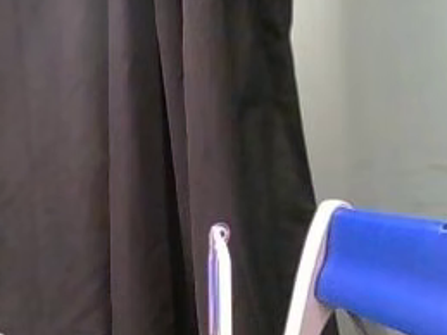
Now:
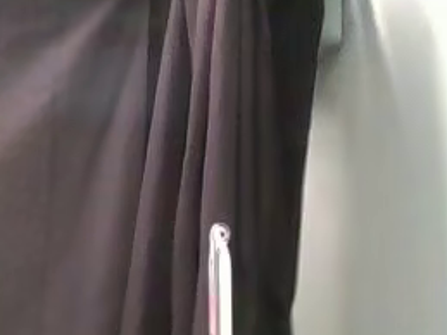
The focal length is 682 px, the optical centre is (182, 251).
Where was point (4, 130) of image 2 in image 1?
out of view
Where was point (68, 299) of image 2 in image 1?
[47, 58]
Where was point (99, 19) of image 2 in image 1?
out of view
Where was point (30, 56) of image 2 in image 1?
out of view
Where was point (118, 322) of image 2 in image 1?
[104, 72]
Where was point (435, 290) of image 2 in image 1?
out of view
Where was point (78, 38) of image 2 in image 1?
out of view
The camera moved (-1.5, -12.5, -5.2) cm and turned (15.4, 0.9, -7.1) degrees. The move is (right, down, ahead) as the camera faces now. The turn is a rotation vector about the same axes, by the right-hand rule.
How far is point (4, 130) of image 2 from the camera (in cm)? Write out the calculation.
In image 1: out of view, so can't triangulate
Depth by eye: about 129.7 cm
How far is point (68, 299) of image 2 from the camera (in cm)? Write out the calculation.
In image 1: (47, 58)
Lens distortion: small
With the camera's turn undone = (47, 58) rotated by (-15.4, -0.9, 7.1) degrees = (54, 230)
Shift in y = 230 - 299 = -69 px
Pixels from centre = 230 - 251 = -21 px
Depth = (focal length * move down - pixels from centre * move ahead) / shift = (682 * (-12.5) - (-21) * (-5.2)) / (-69) = (-8525 - 109.2) / (-69) = -8634.2 / (-69) = 125.1 cm
